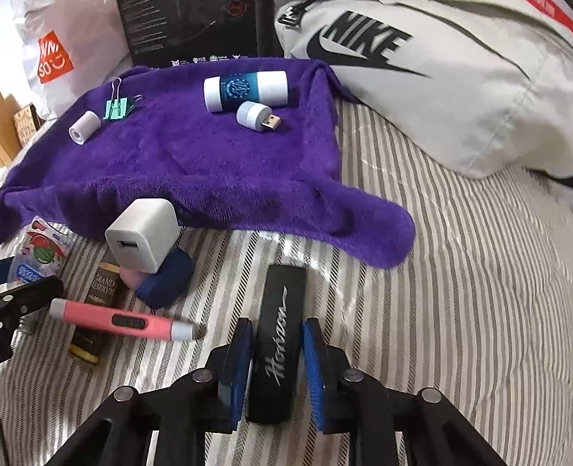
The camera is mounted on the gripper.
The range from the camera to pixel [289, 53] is 0.28 m.
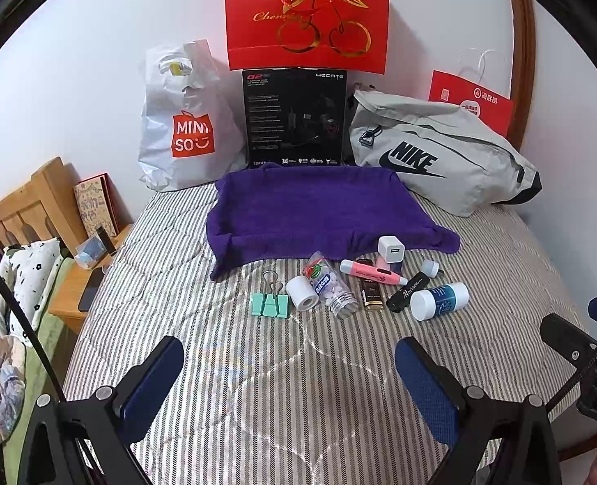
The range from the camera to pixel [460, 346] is 0.24 m.
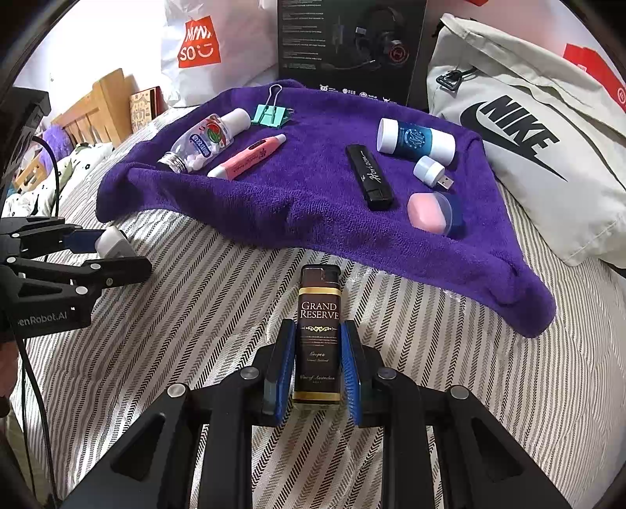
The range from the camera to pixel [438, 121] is 0.22 m.
